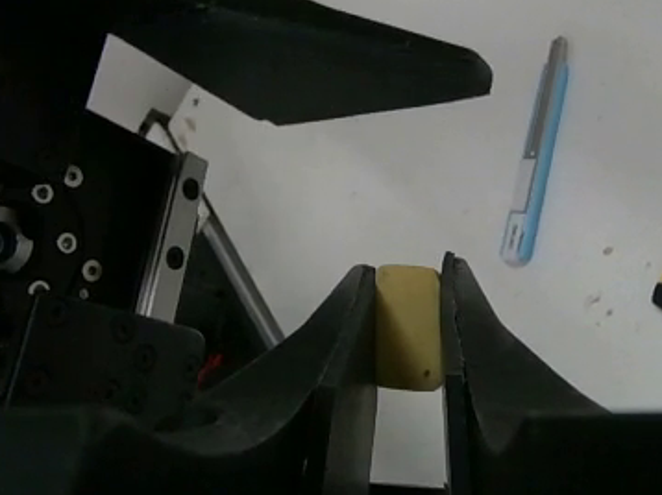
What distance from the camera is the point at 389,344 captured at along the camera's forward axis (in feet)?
0.437

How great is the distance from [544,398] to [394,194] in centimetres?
43.8

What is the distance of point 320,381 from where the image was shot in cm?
8.9

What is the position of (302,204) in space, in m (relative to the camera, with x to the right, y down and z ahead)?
(-0.022, -0.035, 0.596)

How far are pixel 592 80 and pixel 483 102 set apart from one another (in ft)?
0.269

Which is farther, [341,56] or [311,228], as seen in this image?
[311,228]

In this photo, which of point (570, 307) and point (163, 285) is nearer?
point (163, 285)

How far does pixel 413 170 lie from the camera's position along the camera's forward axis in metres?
0.503

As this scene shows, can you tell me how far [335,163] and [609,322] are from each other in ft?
0.897

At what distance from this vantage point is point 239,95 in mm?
202

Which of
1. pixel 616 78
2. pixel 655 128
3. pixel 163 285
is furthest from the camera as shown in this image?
pixel 616 78

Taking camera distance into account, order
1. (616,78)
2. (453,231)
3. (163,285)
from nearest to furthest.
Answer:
(163,285) < (616,78) < (453,231)

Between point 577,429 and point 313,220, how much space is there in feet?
1.793

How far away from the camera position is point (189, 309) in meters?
0.597

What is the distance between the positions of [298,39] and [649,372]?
259 millimetres

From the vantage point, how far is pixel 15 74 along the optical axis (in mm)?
166

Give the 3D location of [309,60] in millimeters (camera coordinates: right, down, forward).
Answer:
(-5, -46, 177)

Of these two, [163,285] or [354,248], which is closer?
[163,285]

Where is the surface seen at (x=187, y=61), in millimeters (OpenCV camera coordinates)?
(-36, -47, 188)

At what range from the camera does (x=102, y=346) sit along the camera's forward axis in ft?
0.586

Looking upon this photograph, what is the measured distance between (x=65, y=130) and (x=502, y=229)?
0.304m

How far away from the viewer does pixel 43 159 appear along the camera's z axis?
17.1cm

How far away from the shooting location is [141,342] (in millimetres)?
187
